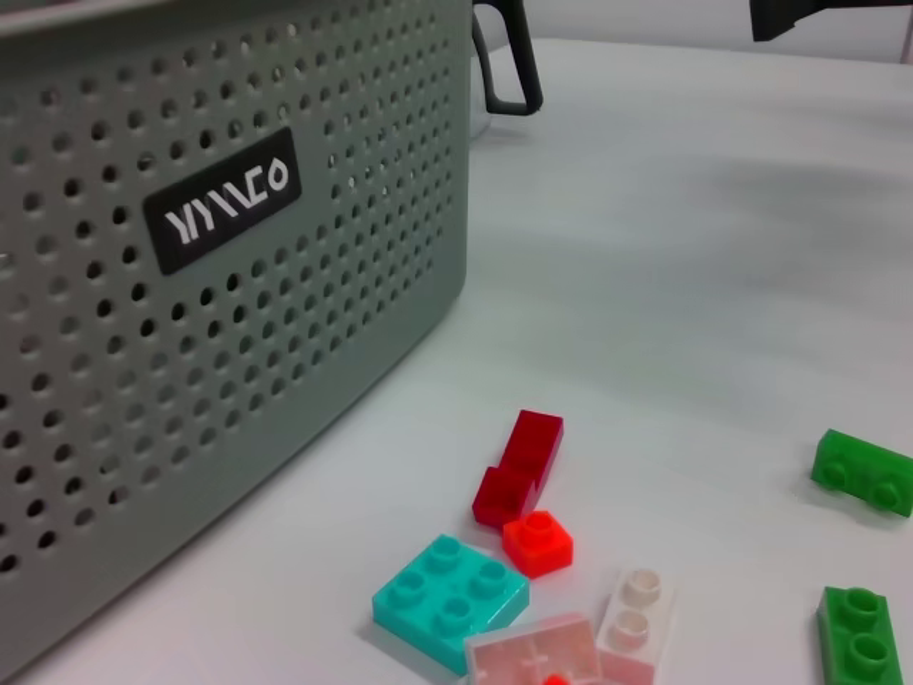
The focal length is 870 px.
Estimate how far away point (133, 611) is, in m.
0.247
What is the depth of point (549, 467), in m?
0.292
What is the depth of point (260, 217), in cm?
24.8
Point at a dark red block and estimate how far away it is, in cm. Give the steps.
Pixel: (531, 450)
Edge pixels: (510, 441), (554, 458)
Size in pixels = √((554 - 510)² + (458 - 441)²) = 47 px
Actual size ≈ 1.6 cm
Depth = focal length × actual size / size in pixels = 870 × 1.6 / 47 = 29.6 cm
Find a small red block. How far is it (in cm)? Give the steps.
Pixel: (537, 543)
Edge pixels: (510, 557), (565, 531)
Size in pixels = √((565 - 510)² + (557 - 531)²) = 61 px
Actual size ≈ 1.8 cm
Depth = focal length × actual size / size in pixels = 870 × 1.8 / 61 = 25.7 cm
